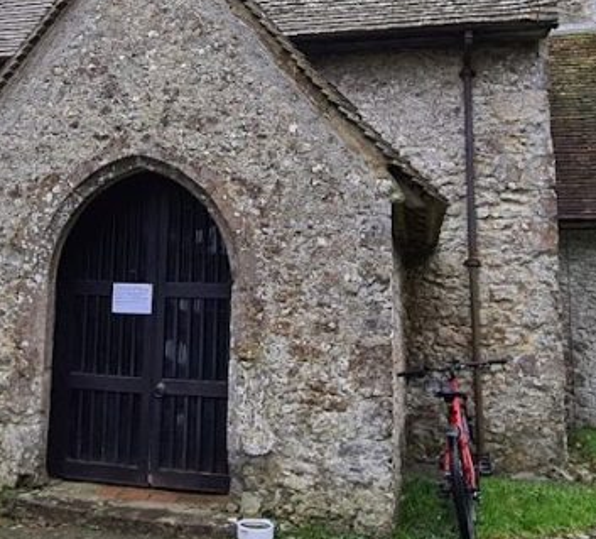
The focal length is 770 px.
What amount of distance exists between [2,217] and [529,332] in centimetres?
604

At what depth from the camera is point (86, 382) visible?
24.2ft

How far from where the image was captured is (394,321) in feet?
21.7

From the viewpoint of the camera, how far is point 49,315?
710 cm

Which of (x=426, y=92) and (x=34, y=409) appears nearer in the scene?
(x=34, y=409)

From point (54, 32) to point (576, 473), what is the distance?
738cm

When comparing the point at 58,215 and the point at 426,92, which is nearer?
the point at 58,215

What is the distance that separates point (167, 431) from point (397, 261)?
2.68 metres

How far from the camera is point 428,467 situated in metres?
9.26

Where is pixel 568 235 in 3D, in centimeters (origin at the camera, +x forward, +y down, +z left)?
(1181, -55, -396)

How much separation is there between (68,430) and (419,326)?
4363 mm

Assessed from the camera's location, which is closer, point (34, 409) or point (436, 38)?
point (34, 409)

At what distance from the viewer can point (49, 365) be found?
7160mm

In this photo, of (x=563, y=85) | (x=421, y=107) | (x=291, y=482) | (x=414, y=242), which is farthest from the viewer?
(x=563, y=85)

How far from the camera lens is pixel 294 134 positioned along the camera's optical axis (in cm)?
653

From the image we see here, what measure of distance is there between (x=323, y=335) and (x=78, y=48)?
3496 millimetres

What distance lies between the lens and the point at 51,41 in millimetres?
6991

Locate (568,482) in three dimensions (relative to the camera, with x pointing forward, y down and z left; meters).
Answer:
(9.00, 2.24, -2.88)

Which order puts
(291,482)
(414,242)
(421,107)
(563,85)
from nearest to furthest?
(291,482), (414,242), (421,107), (563,85)

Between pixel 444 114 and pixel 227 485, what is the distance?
16.9 ft

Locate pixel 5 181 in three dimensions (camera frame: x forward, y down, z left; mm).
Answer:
(6962, -821, 2744)

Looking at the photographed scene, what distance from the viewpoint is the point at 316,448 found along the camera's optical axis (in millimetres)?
6448

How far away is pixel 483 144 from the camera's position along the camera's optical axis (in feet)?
31.0
